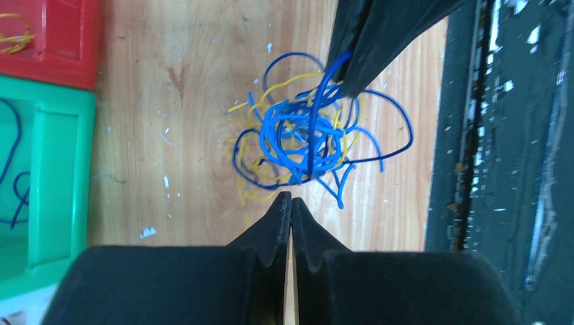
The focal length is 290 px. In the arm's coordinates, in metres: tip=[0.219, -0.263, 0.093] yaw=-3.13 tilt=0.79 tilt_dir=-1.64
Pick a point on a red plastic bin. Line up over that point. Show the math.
Red plastic bin: pixel (56, 60)
Going straight down, the gripper lands at: (283, 180)
Gap right in the image ≈ -0.129 m
Gap up in the image ≈ 0.074 m
Image right, in the arm's axes = (cos(yaw), sin(yaw)) = (cos(-3.13), sin(-3.13)) = (-1.000, -0.012)
Image up, in the arm's axes = (-sin(yaw), cos(yaw)) = (0.012, -1.000)
Move = gap right × image right + gap up × image up = -0.129 × (-1.000, -0.012) + 0.074 × (0.012, -1.000) = (0.130, -0.072) m
New position = tip + move = (0.219, -0.263) + (0.130, -0.072) = (0.349, -0.335) m
Length of the move = √(0.130² + (-0.072)²) = 0.149 m
Already lined up (within 0.02 m)? 0.149 ≥ 0.02, so no
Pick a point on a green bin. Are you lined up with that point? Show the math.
Green bin: pixel (47, 174)
Going straight down, the gripper lands at: (283, 180)
Gap right in the image ≈ -0.139 m
Gap up in the image ≈ 0.010 m
Image right, in the arm's axes = (cos(yaw), sin(yaw)) = (cos(-3.13), sin(-3.13)) = (-1.000, -0.012)
Image up, in the arm's axes = (-sin(yaw), cos(yaw)) = (0.012, -1.000)
Move = gap right × image right + gap up × image up = -0.139 × (-1.000, -0.012) + 0.010 × (0.012, -1.000) = (0.139, -0.008) m
New position = tip + move = (0.219, -0.263) + (0.139, -0.008) = (0.358, -0.271) m
Length of the move = √(0.139² + (-0.008)²) = 0.139 m
Lined up (within 0.02 m)? 0.139 ≥ 0.02, so no
